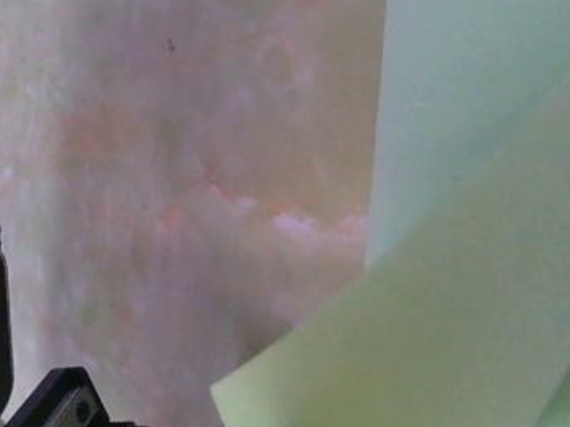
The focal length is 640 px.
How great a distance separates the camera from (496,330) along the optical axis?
0.10 m

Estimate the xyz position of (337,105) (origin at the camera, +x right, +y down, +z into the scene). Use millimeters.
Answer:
(11, -23, 139)

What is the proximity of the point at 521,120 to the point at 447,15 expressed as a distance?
0.03 m

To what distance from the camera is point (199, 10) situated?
0.18 metres

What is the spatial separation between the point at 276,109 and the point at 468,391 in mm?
80

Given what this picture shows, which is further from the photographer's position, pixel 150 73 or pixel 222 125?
pixel 150 73

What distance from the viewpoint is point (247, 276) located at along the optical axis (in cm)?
17.1

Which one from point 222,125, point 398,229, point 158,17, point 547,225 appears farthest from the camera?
point 158,17

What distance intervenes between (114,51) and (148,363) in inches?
4.30

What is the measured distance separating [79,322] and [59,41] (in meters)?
0.12

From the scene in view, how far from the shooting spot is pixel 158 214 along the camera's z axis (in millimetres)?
207

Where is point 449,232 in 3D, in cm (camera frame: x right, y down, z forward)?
(2.7, 0.3, 10.7)

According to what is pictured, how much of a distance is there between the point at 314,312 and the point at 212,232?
0.05 meters

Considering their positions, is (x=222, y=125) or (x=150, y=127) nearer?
(x=222, y=125)

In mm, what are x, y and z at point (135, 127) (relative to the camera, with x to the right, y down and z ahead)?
(-50, -29, 213)

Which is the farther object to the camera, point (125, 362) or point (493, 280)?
point (125, 362)

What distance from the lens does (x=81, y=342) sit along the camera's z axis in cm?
27.4

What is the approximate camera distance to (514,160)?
10.0cm

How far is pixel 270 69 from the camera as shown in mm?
156

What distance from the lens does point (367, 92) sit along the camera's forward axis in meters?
0.13

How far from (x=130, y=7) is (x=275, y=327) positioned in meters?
0.12

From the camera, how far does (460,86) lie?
0.12m

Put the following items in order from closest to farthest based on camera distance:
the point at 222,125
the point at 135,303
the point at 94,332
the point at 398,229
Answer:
the point at 398,229, the point at 222,125, the point at 135,303, the point at 94,332
